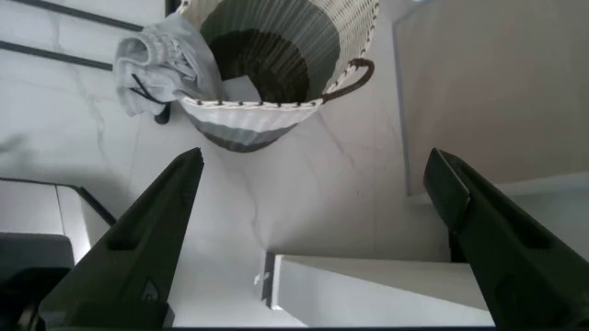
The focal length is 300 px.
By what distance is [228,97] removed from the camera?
0.934m

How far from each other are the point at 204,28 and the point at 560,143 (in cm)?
92.6

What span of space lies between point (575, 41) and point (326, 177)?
0.766m

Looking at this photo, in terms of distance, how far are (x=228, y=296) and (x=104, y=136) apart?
1.876 ft

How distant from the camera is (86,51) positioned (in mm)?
833

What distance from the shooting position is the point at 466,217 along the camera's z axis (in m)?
0.161

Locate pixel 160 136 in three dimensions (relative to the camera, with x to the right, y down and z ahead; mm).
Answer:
(-387, -88, 869)

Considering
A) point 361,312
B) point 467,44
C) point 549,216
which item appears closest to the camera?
point 361,312

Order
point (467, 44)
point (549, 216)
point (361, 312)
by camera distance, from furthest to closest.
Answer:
point (467, 44)
point (549, 216)
point (361, 312)

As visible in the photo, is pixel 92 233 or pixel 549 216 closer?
pixel 92 233

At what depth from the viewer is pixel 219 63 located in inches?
35.31

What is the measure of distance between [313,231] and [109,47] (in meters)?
0.839

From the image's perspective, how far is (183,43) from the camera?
0.438 m

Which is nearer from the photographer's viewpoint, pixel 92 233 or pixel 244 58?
pixel 92 233

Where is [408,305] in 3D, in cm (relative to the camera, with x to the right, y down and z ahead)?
(15.9, 19.1, 40.5)

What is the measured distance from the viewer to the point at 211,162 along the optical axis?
0.910 meters

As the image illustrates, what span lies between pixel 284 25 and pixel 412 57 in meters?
0.633

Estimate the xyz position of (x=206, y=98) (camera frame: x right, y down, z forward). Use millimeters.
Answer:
(-158, -124, 545)

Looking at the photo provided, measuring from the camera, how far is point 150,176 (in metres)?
0.838

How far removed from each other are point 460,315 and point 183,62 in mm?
500

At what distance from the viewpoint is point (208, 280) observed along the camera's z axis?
850 millimetres

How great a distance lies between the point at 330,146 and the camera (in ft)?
3.544

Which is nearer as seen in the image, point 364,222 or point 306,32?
point 306,32
